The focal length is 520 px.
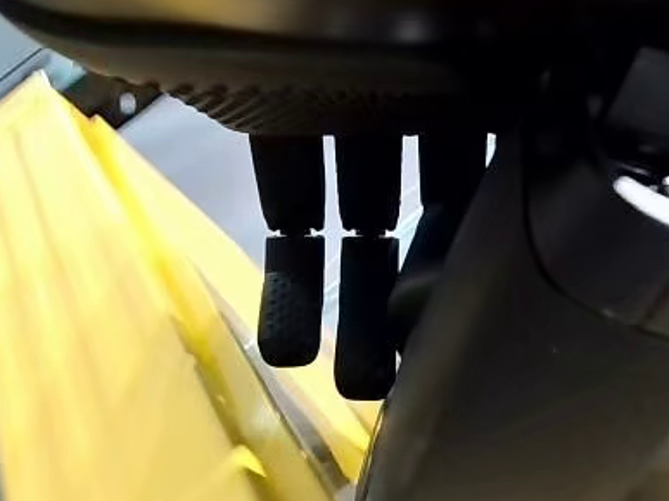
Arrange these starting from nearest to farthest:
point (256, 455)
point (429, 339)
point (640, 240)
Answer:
point (640, 240) → point (429, 339) → point (256, 455)

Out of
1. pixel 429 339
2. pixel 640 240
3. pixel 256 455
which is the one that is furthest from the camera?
pixel 256 455

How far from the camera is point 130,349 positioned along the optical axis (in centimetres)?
13.9

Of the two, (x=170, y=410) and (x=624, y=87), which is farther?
(x=170, y=410)

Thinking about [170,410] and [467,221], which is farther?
[170,410]

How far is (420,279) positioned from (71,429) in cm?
9.4

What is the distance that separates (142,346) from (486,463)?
98 millimetres

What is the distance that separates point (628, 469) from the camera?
0.058m

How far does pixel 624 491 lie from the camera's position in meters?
0.061

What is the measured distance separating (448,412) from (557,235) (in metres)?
0.028

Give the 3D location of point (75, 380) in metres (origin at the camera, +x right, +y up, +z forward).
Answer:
(-0.063, -0.032, 0.141)

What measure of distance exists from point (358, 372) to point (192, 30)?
8.4cm

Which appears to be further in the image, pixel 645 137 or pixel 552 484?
pixel 552 484

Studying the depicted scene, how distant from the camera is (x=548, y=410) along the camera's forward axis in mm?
56

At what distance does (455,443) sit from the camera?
65 millimetres

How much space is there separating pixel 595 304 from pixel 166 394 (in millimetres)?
106

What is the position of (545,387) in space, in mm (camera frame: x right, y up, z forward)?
(23, -15, 54)

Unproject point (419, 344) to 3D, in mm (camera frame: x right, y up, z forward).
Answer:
(11, -12, 67)

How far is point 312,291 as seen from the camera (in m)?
0.136

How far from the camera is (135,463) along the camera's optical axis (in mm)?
122

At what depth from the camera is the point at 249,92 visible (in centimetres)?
7.0

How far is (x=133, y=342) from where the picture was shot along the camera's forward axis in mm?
140

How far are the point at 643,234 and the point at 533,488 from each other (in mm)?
41
